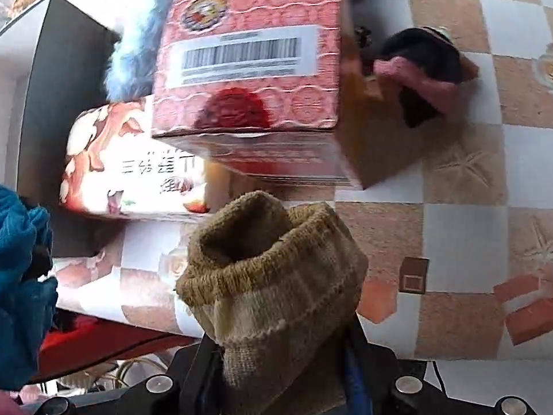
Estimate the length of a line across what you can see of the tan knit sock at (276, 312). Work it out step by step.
Physical size ≈ 4.6 cm
Opposite edges: (204, 332), (360, 291)
Size in pixels = sqrt((360 - 204)^2 + (332 - 291)^2) = 161 px
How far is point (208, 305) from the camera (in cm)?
8.9
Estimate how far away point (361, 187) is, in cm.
25.1
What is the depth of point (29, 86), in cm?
24.5
